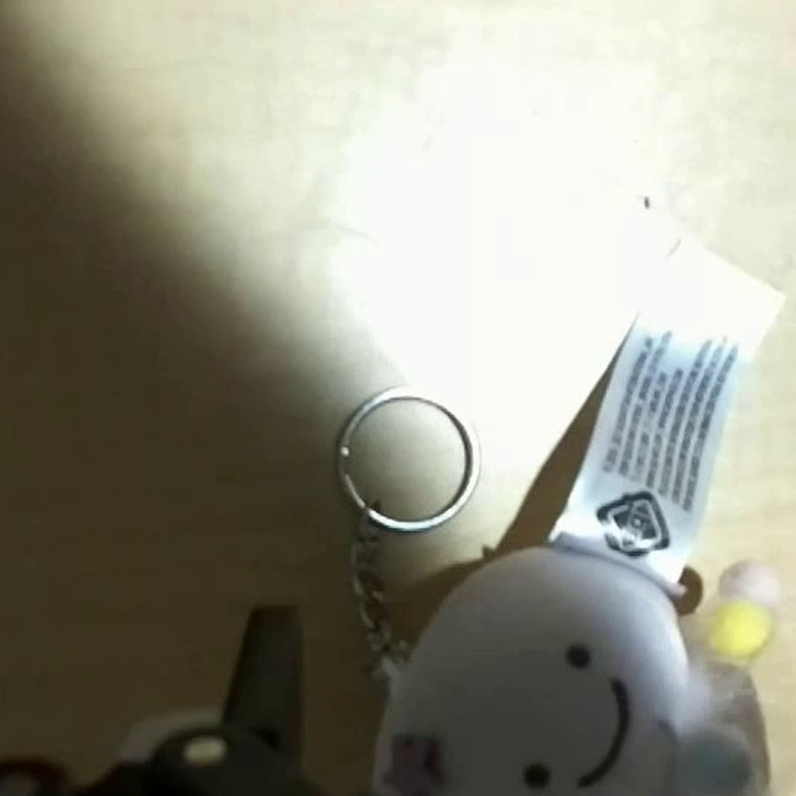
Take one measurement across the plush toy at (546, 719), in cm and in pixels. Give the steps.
True size ≈ 6.1 cm
Endpoints: (388, 706), (762, 739)
Size in the image = √((762 - 388)² + (739 - 706)²) = 375 px
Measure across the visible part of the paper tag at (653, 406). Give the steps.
True size ≈ 2.5 cm
Endpoints: (607, 389), (720, 431)
Size in the image = √((720 - 607)² + (431 - 389)²) = 121 px
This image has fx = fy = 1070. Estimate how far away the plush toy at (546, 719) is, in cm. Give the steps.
Distance = focal length × true size / size in the image = 1070 × 6.1 / 375 = 17.4 cm
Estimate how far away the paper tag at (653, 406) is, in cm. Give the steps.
Distance = focal length × true size / size in the image = 1070 × 2.5 / 121 = 22.1 cm
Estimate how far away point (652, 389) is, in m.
0.214
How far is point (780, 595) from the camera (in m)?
0.226
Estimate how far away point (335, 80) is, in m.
0.201
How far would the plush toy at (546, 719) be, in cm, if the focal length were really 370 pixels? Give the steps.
Distance = focal length × true size / size in the image = 370 × 6.1 / 375 = 6.0 cm
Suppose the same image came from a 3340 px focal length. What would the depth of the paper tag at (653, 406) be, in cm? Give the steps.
Distance = focal length × true size / size in the image = 3340 × 2.5 / 121 = 69.0 cm
